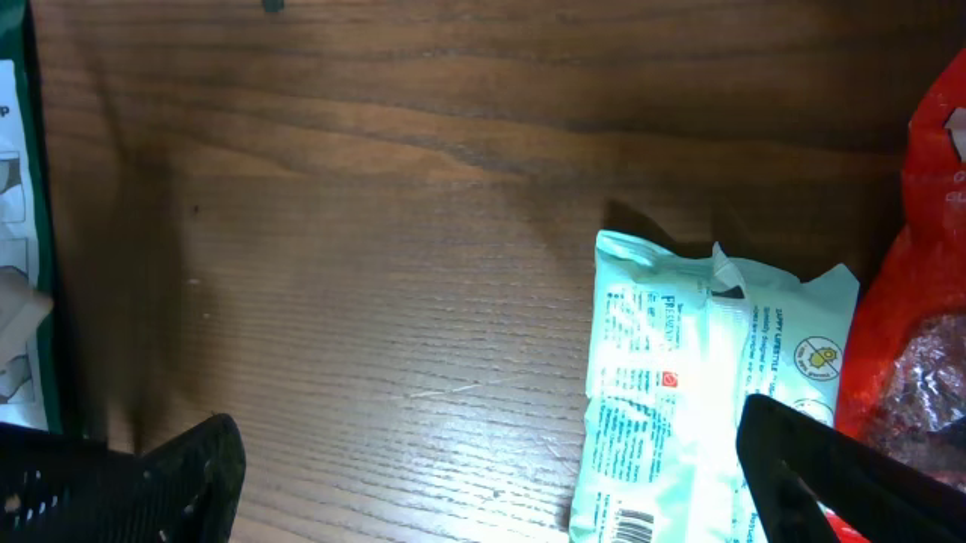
Tell me the gap between the fingertips and the package seen at (903, 376).
(a) 0.225 meters (b) 0.139 meters (c) 0.364 meters
Answer: b
How far is the pale green packet seen at (716, 331) from my fingertips?
(a) 0.172 meters (b) 0.096 meters
Answer: b
